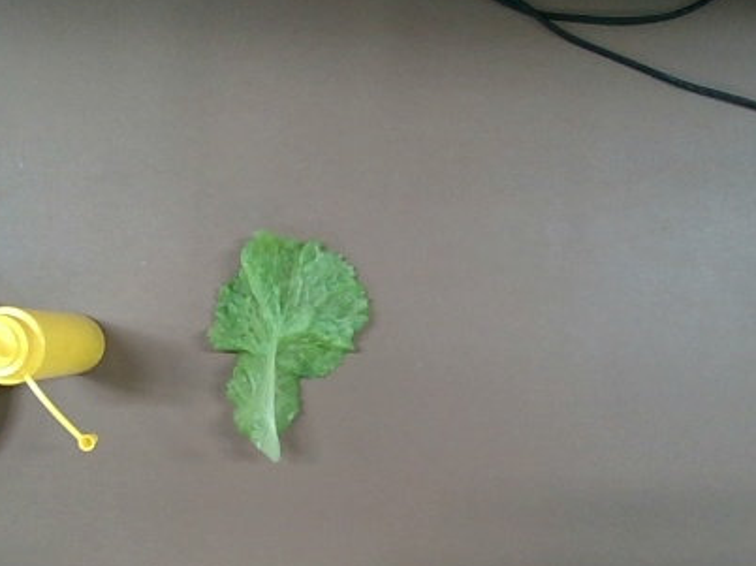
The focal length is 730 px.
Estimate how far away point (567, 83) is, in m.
0.571
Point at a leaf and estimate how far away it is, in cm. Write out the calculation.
Position in the image: (294, 309)
Opposite edges: (229, 399), (330, 251)
Size in pixels = √((330 − 229)² + (399 − 251)²) = 179 px
Physical size ≈ 14.0 cm
Depth = focal length × physical size / size in pixels = 730 × 14.0 / 179 = 57.1 cm
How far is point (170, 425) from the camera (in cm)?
58.8
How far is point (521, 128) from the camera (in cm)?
57.3
